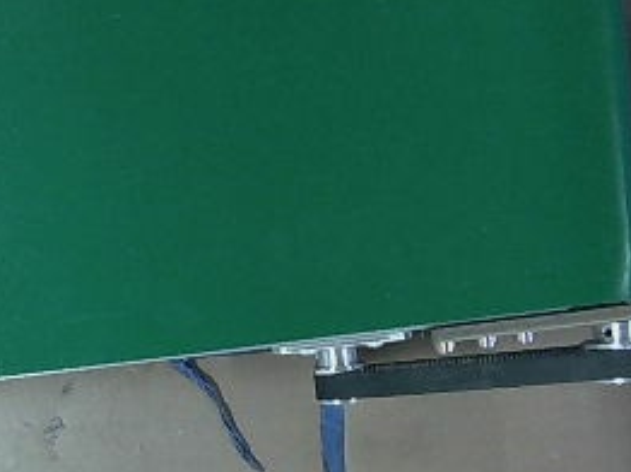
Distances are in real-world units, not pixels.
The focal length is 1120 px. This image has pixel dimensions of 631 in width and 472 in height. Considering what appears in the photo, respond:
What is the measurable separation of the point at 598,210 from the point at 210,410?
17.6cm

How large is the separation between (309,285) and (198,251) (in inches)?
1.62

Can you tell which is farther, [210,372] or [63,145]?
[210,372]

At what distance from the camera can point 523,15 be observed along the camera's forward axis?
0.406 m

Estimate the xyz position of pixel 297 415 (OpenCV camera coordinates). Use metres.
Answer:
(-0.007, 0.076, 0.470)

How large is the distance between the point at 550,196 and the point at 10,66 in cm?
19.5

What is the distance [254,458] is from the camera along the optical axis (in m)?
0.469

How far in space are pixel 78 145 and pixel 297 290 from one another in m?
0.093

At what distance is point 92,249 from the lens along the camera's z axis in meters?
0.397

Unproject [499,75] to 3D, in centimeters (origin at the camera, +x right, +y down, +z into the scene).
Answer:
(6.3, -5.5, 40.5)

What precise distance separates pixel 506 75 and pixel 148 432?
0.669 ft

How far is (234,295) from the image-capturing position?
39.9cm

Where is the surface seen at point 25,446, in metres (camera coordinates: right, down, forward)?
(-0.124, 0.089, 0.464)

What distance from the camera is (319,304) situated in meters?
0.400

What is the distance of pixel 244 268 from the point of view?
39.9 cm

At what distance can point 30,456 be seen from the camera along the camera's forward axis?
46.4 centimetres

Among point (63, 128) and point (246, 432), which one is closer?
point (63, 128)

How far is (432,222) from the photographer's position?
0.403m

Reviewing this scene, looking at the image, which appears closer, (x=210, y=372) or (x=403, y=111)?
(x=403, y=111)

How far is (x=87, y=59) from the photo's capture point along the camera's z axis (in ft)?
1.308
